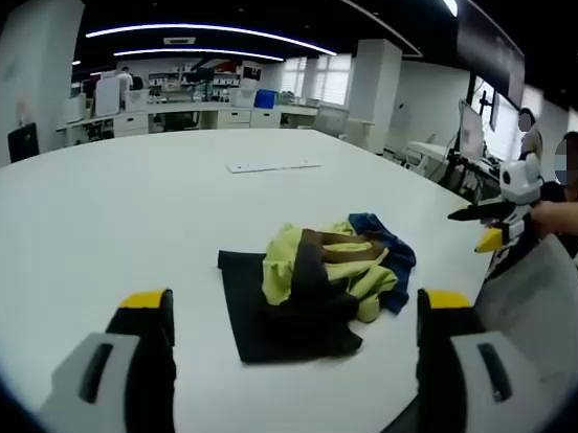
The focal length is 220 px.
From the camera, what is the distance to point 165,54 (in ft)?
14.810

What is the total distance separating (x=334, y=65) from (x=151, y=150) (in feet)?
20.075

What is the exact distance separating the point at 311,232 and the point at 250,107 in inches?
101.21

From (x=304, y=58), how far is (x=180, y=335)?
24.314 ft

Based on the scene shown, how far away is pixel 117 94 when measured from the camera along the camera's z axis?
1454 millimetres

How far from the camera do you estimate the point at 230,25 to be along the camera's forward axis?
11.143 ft

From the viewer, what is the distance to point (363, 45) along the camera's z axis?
3.468 meters

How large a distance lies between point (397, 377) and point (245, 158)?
2.171 ft

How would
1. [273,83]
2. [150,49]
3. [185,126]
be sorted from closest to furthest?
[185,126] → [150,49] → [273,83]

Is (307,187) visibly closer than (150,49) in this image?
Yes

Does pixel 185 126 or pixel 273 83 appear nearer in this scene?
pixel 185 126

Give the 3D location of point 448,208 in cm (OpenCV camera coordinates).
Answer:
(49.6, -1.5, 55.9)

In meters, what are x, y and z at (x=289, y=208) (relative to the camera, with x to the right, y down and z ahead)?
(0.001, -0.016, 0.439)

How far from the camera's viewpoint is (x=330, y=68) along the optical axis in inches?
201.47

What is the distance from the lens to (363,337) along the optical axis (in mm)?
212

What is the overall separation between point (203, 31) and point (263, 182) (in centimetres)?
607.3

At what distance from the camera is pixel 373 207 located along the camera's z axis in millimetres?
490

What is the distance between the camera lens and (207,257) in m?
0.289

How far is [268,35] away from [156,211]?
18.195 ft

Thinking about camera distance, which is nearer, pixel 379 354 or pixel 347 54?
pixel 379 354

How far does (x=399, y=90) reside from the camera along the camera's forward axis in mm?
4300

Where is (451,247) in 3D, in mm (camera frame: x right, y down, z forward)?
(348, 74, 379)

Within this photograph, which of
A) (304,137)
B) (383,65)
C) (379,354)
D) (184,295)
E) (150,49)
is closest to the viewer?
(379,354)
